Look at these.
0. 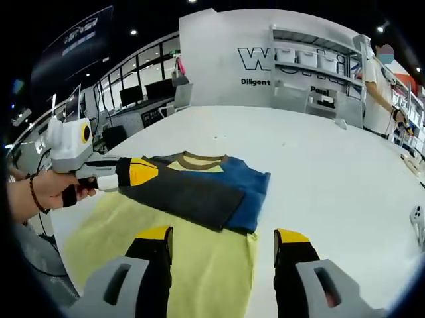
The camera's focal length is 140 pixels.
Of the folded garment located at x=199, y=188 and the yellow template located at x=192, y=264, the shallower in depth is the yellow template.
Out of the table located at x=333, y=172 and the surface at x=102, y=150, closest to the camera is the table located at x=333, y=172.
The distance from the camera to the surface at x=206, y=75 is 226.9 cm.
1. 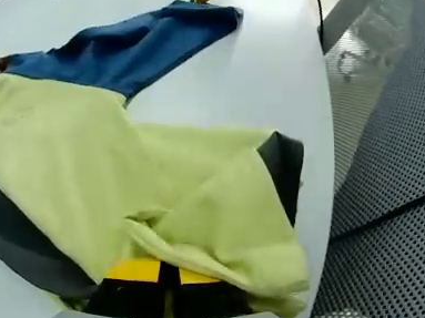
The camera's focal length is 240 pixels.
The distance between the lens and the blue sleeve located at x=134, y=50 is 22.0 cm.
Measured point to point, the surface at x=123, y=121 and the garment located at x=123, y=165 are 4.1 cm apart.
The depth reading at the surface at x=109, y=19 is 27.6 cm.
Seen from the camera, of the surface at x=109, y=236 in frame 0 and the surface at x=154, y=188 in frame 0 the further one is the surface at x=154, y=188 in frame 0.
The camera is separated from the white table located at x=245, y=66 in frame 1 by 22.5 cm.
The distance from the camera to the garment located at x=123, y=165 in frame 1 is 15.1 cm.
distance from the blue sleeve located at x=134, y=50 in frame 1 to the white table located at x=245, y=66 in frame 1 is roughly 11.7 cm
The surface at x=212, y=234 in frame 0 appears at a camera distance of 19.1 cm.
